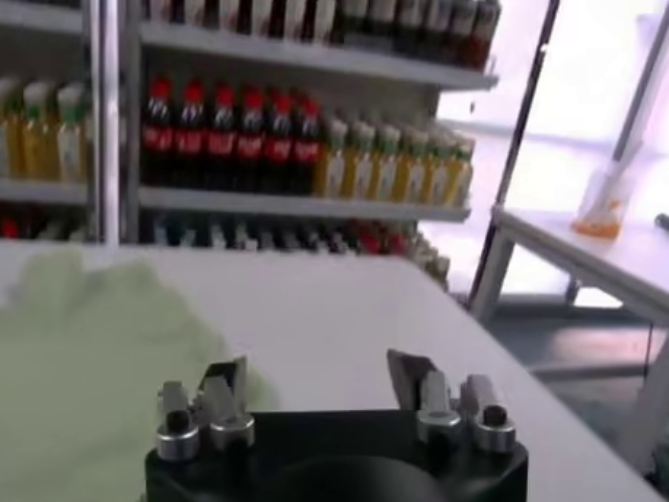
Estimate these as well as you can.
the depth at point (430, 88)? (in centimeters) 159
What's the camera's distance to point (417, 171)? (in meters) 1.29
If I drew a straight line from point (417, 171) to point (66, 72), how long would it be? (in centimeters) 99
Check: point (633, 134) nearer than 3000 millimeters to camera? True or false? True
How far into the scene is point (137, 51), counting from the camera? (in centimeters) 100
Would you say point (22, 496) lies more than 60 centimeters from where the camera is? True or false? False
